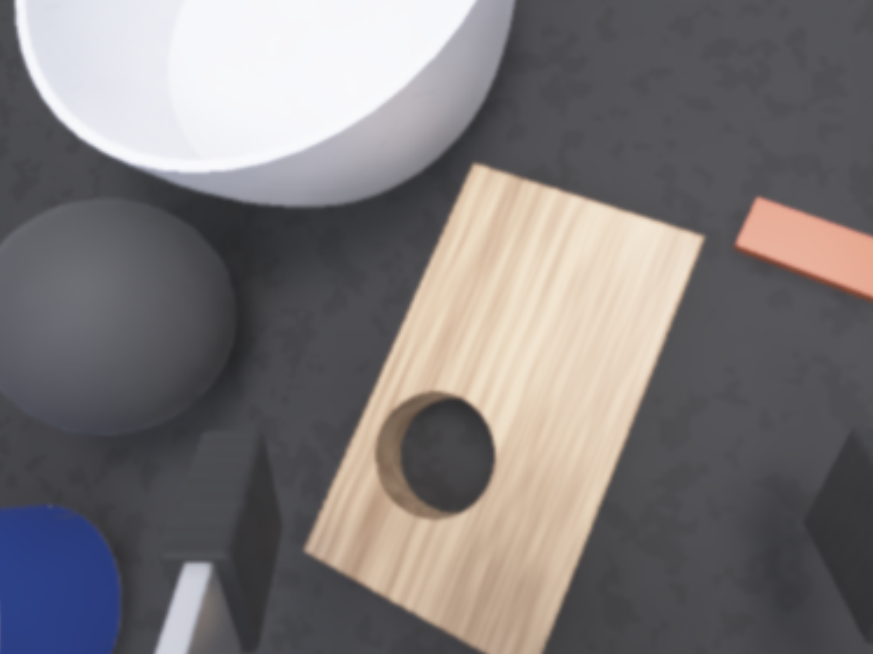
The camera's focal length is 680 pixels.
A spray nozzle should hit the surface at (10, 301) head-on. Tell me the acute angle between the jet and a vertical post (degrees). 7 deg
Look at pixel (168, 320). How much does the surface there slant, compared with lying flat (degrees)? 63 deg
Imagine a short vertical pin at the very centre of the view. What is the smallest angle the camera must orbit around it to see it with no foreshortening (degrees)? 72 deg
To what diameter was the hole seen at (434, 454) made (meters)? 0.03m
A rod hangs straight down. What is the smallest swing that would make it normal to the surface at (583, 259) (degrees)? 0 deg
